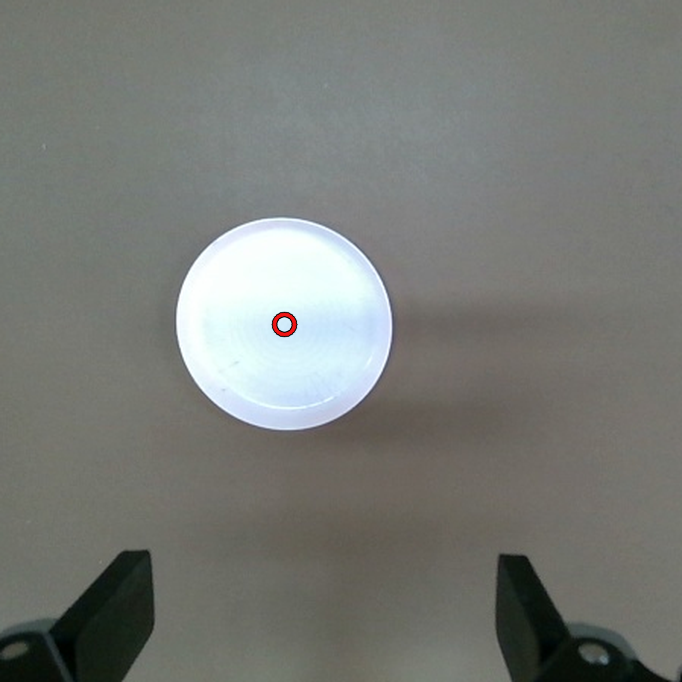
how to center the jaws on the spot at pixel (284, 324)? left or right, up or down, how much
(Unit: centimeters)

Left by 6.0 cm, up by 4.5 cm

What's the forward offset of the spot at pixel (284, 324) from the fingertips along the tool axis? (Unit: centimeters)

36.5 cm

